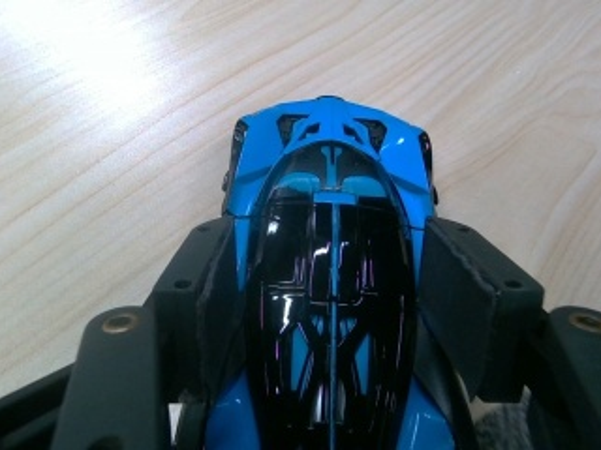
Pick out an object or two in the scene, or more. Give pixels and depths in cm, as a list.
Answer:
- wooden table (34, 188): 14.7 cm

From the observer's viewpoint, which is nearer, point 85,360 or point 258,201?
point 85,360

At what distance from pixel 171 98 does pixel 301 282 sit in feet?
0.408

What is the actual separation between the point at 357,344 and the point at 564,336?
0.117ft

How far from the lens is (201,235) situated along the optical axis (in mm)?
88

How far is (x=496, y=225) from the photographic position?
0.152 m

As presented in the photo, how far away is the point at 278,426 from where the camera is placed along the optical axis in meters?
0.078

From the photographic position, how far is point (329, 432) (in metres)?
0.076

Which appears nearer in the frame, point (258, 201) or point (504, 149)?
point (258, 201)

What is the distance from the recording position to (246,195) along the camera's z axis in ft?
0.355

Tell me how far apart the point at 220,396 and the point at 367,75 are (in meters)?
0.158

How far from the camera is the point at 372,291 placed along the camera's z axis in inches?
3.42

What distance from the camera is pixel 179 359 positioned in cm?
7.0

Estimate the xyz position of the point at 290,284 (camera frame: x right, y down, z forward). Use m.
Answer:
(-0.002, 0.013, 0.087)

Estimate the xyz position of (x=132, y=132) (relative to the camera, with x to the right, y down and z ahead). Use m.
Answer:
(-0.068, -0.038, 0.164)

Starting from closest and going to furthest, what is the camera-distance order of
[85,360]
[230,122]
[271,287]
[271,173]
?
1. [85,360]
2. [271,287]
3. [271,173]
4. [230,122]

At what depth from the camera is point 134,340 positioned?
6.2 centimetres

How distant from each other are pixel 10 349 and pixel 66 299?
0.066 ft
